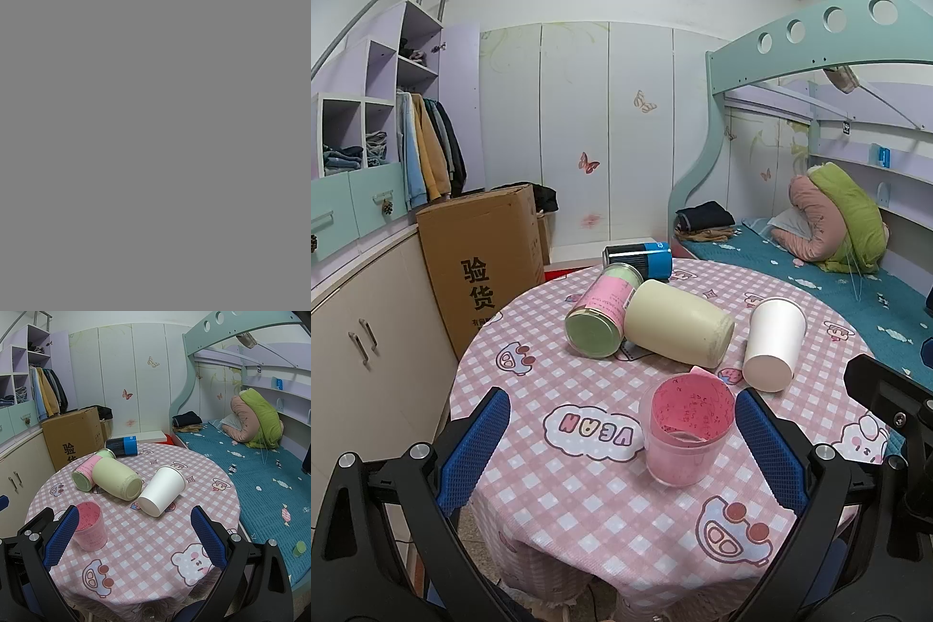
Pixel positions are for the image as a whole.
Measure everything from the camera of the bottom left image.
**Which is nearer to the camera, would you say: the pink plastic cup @ <90, 528> or the white paper cup @ <162, 493>?**
pink plastic cup

**What is the true length of the white paper cup @ <162, 493>, not its size in pixels? (in meters)**
0.105

**Does the pink-labelled green can @ <86, 474> or the pink checked cloth @ <158, 540> sit farther from the camera?**
pink-labelled green can

**What's the camera's distance to the blue can @ <122, 446>? (in meters)**
0.501

